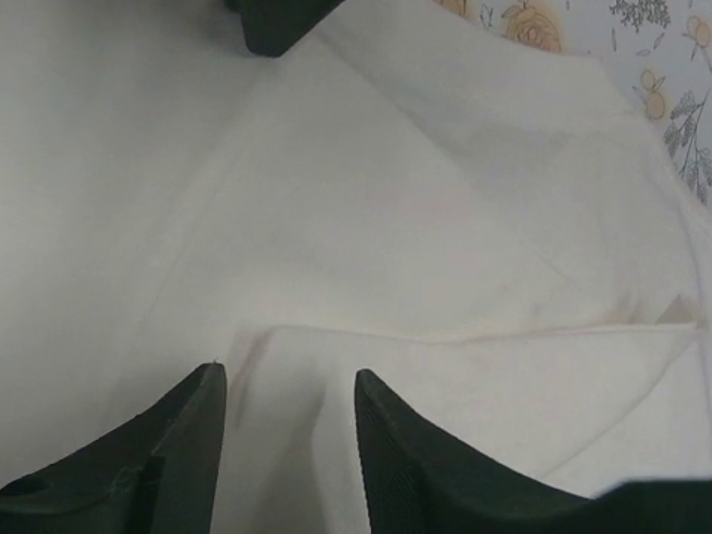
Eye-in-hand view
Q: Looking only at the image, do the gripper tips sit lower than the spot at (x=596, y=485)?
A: No
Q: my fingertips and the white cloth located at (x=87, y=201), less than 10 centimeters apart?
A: Yes
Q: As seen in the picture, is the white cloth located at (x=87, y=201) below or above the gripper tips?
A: Above
